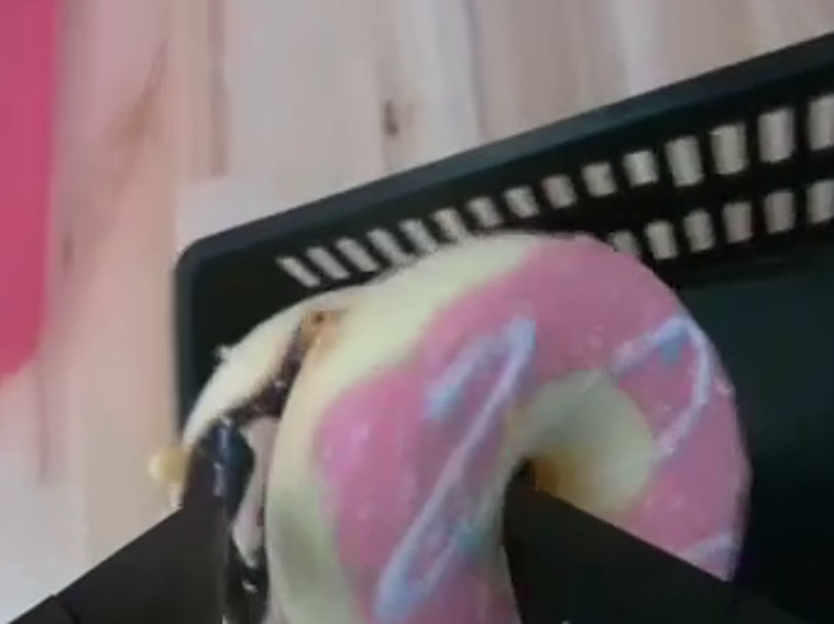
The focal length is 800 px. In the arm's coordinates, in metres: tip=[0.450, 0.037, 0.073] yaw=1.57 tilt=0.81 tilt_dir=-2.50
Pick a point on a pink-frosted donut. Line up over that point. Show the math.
Pink-frosted donut: pixel (514, 356)
Where the gripper would land: (379, 526)
Error right in the picture ≈ 0.021 m
Error up in the picture ≈ 0.020 m
Picture right, in the arm's axes = (cos(yaw), sin(yaw)) = (cos(1.57), sin(1.57)) = (0.001, 1.000)
Picture up, in the arm's axes = (-sin(yaw), cos(yaw)) = (-1.000, 0.001)
Move = error right * picture right + error up * picture up = 0.021 * (0.001, 1.000) + 0.020 * (-1.000, 0.001) = (-0.020, 0.021) m
New position = tip + move = (0.450, 0.037) + (-0.020, 0.021) = (0.430, 0.058) m
Distance to move = sqrt((-0.020)^2 + 0.021^2) = 0.029 m
Already lined up (within 0.02 m)? 0.029 >= 0.02, so no
